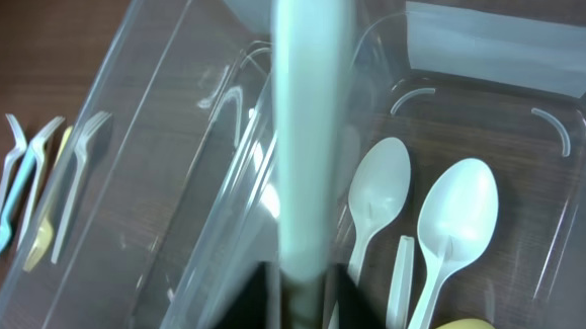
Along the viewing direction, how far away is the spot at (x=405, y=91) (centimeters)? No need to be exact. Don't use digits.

Twenty-two centimetres

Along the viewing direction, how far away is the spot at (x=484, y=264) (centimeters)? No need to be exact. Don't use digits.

Eighteen centimetres

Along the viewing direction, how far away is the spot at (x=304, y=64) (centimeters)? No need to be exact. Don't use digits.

Eight centimetres

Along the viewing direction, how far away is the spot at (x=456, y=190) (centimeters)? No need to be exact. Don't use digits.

Nineteen centimetres

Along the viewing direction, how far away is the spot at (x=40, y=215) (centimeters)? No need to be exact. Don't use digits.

Thirty-eight centimetres

